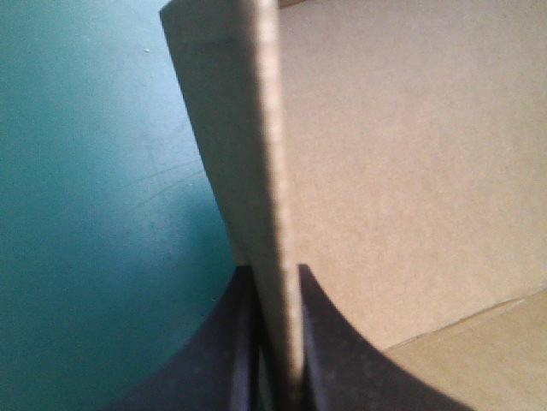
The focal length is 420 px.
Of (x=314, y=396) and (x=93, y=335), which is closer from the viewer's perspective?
(x=314, y=396)

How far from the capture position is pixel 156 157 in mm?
321

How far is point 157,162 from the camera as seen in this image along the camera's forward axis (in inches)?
12.60

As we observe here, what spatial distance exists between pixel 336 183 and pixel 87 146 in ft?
0.705

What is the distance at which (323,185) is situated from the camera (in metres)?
0.168

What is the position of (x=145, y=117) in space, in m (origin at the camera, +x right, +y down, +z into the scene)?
(-0.095, -0.051, 0.323)

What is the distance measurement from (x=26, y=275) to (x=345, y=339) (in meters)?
0.278

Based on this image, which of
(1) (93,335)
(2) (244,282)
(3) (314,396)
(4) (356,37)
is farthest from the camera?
(1) (93,335)

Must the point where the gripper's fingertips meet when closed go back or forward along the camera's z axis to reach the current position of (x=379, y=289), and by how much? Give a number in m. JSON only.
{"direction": "forward", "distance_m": 0.064}

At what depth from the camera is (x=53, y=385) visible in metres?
0.284

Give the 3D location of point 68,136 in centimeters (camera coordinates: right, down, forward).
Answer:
(-14.6, -3.5, 30.9)

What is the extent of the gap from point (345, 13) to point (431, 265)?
0.111 metres

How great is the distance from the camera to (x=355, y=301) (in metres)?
0.184

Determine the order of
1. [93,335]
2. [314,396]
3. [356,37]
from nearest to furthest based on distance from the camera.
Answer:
1. [314,396]
2. [356,37]
3. [93,335]

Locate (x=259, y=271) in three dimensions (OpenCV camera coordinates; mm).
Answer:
(-2, 20, 98)

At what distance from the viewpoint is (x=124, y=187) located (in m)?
0.312

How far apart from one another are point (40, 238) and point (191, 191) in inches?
4.20

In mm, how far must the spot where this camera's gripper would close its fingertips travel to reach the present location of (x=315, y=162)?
63

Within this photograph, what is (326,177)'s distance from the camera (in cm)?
16.8

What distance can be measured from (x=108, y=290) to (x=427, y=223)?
22.4 centimetres

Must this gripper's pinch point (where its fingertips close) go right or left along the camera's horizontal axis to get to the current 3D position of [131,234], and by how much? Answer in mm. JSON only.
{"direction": "left", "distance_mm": 103}

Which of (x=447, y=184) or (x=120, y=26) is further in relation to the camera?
(x=120, y=26)

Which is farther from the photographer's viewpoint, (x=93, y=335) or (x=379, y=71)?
(x=93, y=335)

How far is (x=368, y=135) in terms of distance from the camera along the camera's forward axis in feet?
0.547

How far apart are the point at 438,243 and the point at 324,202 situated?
0.055 meters

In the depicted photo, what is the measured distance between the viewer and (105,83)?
1.051ft

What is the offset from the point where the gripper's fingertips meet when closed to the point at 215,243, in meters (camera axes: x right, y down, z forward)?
(-0.043, 0.013, 0.200)
